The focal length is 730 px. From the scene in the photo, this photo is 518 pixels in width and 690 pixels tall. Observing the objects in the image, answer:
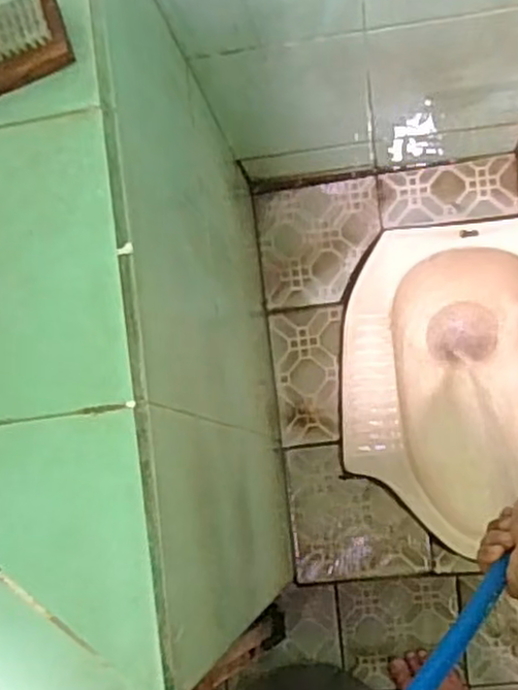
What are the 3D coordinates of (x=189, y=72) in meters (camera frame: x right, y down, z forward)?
(-0.070, -0.281, 0.819)

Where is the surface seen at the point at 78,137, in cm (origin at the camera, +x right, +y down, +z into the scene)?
(-11.9, -13.6, 52.3)

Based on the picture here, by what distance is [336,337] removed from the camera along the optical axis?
1091 millimetres

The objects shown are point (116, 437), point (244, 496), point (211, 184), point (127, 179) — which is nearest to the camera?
point (116, 437)

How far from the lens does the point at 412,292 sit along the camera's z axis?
1.107m

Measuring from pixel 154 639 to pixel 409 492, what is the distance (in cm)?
64.6

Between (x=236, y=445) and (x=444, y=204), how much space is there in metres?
0.561

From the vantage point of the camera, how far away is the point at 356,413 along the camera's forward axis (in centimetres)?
106.3

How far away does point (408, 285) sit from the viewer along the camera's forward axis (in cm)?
108.6

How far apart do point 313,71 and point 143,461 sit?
546 millimetres

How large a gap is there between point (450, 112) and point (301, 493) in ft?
1.924

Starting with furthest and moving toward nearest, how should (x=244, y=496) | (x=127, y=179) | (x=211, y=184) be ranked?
(x=211, y=184)
(x=244, y=496)
(x=127, y=179)

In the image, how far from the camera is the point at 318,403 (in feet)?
3.543

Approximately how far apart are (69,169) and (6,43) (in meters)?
0.086

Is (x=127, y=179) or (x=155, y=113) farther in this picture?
(x=155, y=113)

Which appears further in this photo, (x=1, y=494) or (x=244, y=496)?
(x=244, y=496)

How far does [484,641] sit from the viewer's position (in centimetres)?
113.2

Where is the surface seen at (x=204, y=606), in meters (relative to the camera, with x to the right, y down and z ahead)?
(-0.042, 0.204, 0.547)

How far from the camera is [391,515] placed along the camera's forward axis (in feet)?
3.394

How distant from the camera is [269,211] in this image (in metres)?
1.136

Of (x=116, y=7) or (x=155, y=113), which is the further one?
(x=155, y=113)

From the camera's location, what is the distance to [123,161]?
1.752 ft

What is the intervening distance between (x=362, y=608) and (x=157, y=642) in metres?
0.793
